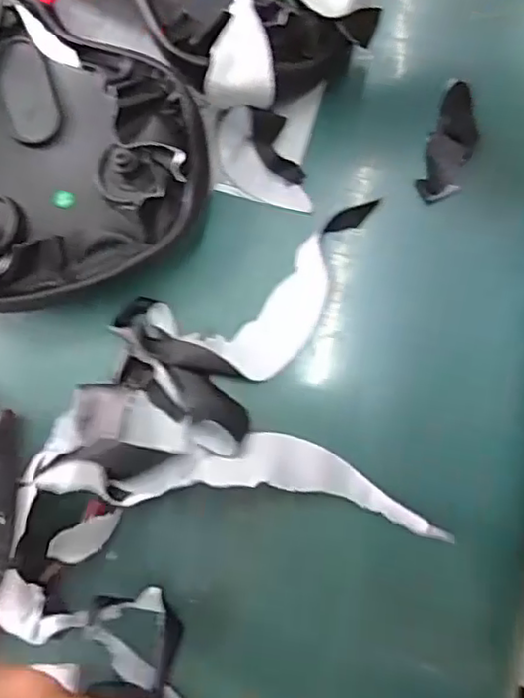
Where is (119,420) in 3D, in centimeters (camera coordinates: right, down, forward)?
(-8.4, 4.1, 38.6)

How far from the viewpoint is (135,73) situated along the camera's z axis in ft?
1.199

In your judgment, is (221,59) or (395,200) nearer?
(221,59)

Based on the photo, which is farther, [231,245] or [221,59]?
[231,245]

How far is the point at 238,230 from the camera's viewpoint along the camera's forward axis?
417 mm

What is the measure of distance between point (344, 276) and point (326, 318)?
30 millimetres

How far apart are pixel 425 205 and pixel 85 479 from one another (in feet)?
0.864

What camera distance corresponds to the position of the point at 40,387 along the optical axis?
0.413 meters

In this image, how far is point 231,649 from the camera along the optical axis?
0.382m

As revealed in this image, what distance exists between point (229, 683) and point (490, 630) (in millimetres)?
158

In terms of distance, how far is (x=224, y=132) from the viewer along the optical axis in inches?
16.19

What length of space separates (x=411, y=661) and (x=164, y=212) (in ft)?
0.974

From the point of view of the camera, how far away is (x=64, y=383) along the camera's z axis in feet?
1.361

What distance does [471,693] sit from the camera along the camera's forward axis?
0.376m

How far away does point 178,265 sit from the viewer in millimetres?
419

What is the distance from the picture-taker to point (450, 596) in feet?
1.324

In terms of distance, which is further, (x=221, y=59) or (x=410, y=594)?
(x=410, y=594)

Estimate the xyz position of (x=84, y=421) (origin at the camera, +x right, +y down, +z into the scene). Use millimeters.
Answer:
(-105, 41, 384)

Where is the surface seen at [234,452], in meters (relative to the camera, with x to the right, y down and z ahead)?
(-0.016, 0.058, 0.376)

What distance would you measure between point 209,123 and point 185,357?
14.9 cm

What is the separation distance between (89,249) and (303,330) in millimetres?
139
